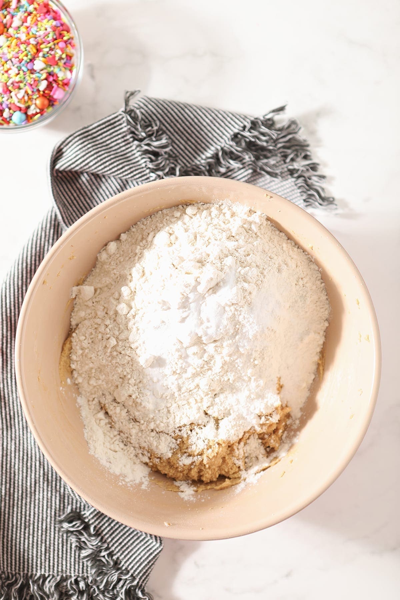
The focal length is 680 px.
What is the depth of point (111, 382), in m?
0.475
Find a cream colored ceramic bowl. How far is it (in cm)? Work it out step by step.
Location: (324, 405)
Edges: (18, 324), (369, 420)
Span in the image = √((369 - 18)² + (420 - 324)²) = 364 px
True span ≈ 25.1 cm
Distance = focal length · true span / span in the image = 680 · 25.1 / 364 = 46.9 cm
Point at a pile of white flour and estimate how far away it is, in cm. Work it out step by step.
Location: (193, 334)
Edges: (87, 440), (286, 238)
Span in the image = √((286 - 87)² + (440 - 238)²) = 284 px
True span ≈ 19.4 cm
Distance = focal length · true span / span in the image = 680 · 19.4 / 284 = 46.5 cm
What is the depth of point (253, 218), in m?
0.471
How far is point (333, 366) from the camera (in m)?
0.494
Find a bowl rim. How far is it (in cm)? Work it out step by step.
Location: (236, 527)
Edges: (47, 254), (335, 479)
Span in the image = √((335 - 47)² + (479 - 254)²) = 365 px
True span ≈ 24.4 cm
Distance = focal length · true span / span in the image = 680 · 24.4 / 365 = 45.5 cm
